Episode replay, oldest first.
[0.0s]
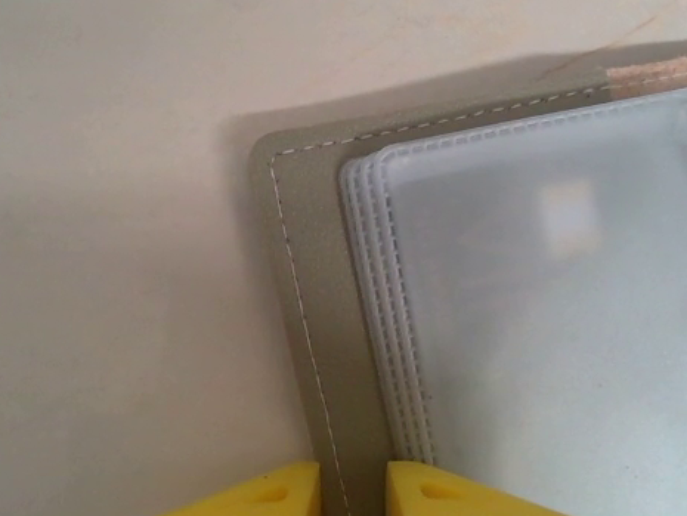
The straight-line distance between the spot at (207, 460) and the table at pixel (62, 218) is 0.043 metres.
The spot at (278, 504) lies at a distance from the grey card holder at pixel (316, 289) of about 0.032 metres.
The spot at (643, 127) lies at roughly 0.098 metres from the camera.
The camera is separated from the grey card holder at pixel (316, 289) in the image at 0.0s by 0.091 metres.
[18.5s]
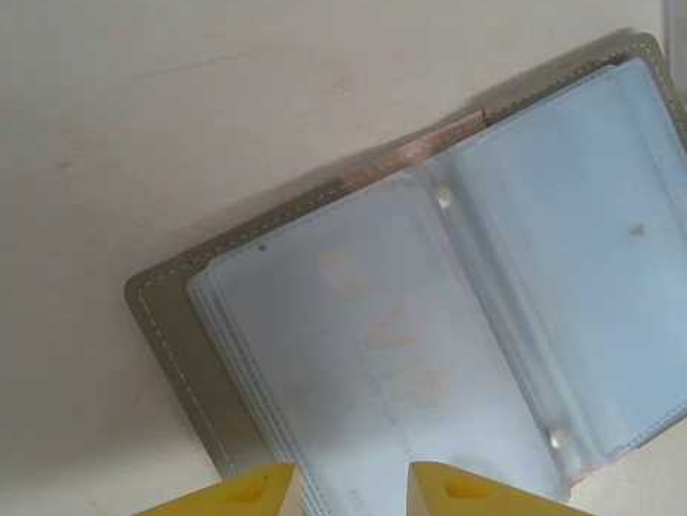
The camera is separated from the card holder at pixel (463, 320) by 0.143 metres.
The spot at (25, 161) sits 0.133 metres from the camera.
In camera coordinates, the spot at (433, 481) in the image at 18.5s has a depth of 0.081 metres.
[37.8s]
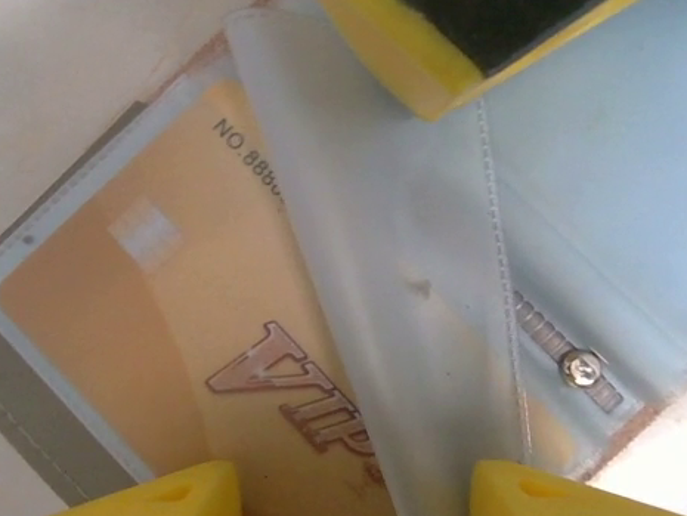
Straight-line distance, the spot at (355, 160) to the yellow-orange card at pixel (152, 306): 0.045 metres.
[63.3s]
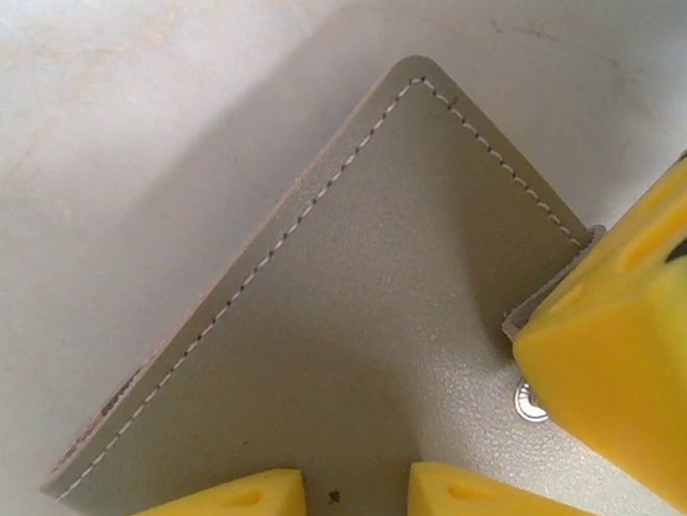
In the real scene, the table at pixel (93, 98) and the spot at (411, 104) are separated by 0.046 metres, point to point.
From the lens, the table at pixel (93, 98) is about 0.084 metres away.
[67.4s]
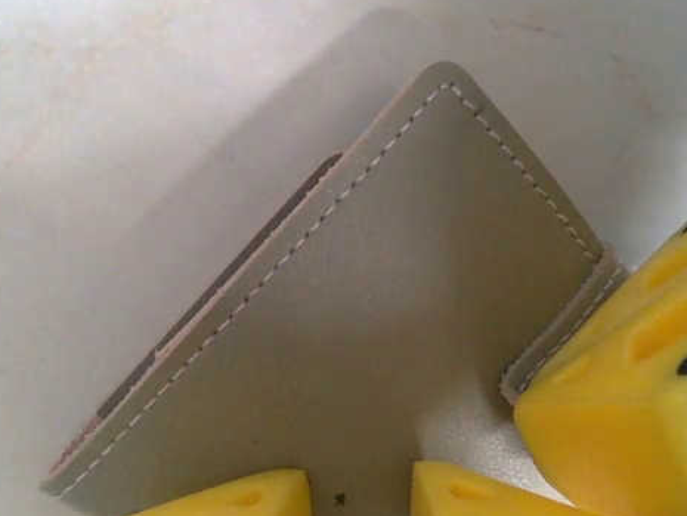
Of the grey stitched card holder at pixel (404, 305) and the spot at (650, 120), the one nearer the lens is the grey stitched card holder at pixel (404, 305).
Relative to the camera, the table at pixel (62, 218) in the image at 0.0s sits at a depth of 0.086 metres.
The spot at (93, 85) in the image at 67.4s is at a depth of 0.083 metres.
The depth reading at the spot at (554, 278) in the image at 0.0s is 0.096 metres.
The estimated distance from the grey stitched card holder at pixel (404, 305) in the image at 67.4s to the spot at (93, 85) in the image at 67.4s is 0.054 metres.
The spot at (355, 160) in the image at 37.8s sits 0.100 metres from the camera.
